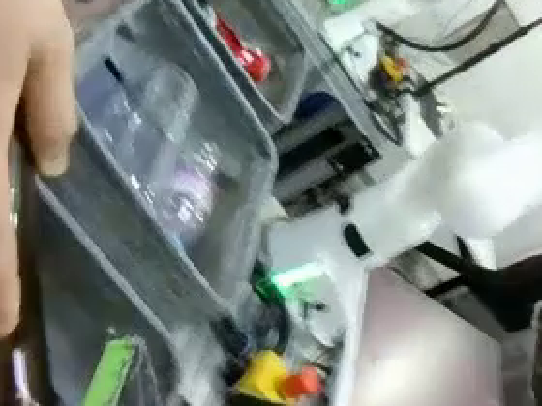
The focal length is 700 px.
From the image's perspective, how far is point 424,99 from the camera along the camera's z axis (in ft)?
7.87

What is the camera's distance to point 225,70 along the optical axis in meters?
0.70

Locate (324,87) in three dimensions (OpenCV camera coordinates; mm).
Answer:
(153, -325, 1971)

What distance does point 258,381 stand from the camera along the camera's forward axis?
0.85 metres

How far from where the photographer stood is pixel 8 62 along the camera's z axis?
9.82 inches

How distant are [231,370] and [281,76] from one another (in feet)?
1.36

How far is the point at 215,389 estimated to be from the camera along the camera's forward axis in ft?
2.78

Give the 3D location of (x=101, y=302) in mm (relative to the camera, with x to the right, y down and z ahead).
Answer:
(-111, 67, 450)

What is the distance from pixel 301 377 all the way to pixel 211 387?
110 millimetres

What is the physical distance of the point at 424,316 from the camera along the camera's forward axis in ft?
4.21

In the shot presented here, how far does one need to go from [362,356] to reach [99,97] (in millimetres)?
653

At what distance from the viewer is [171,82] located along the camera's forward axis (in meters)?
0.70

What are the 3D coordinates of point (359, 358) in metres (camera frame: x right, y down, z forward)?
(0.140, 0.247, 1.088)

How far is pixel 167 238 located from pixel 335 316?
0.65 meters

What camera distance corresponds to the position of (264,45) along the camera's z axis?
3.303 ft

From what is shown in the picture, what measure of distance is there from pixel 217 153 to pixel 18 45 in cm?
48.1

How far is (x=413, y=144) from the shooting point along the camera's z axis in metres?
2.14
